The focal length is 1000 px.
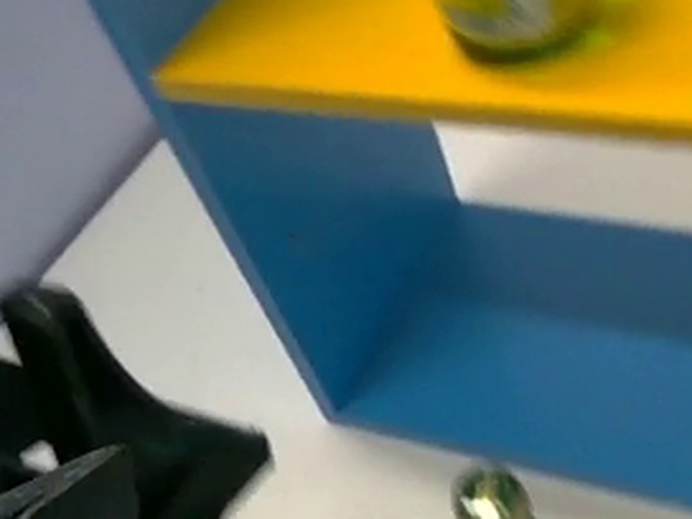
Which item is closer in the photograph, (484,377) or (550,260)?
(484,377)

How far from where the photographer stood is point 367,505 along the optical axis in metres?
0.598

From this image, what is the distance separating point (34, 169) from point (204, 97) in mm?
443

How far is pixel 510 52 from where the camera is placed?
0.384 m

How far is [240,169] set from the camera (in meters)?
0.531

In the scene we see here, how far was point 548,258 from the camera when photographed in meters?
0.677

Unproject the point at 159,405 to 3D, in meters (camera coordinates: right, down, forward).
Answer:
(-0.052, 0.042, 0.285)

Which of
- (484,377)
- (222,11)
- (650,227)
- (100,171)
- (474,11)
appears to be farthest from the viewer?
(100,171)

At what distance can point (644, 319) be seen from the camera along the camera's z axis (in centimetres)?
61.5

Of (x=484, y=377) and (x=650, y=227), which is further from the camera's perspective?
(x=650, y=227)

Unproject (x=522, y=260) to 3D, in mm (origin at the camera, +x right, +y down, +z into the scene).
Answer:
(122, 1, 683)

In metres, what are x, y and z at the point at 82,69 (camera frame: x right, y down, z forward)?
(-0.220, -0.158, 0.889)

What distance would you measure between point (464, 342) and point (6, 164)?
1.356 ft

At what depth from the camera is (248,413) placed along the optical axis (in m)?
0.682

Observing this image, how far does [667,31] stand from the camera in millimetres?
374

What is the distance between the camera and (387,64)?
417 millimetres

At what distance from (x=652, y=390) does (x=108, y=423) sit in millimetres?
394

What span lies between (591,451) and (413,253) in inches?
7.83

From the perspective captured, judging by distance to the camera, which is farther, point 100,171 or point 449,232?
point 100,171

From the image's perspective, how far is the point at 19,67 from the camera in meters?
0.833

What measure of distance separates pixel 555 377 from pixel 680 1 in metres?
0.281

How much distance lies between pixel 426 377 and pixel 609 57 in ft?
1.016

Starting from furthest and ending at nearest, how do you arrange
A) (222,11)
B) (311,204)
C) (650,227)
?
(650,227) → (311,204) → (222,11)
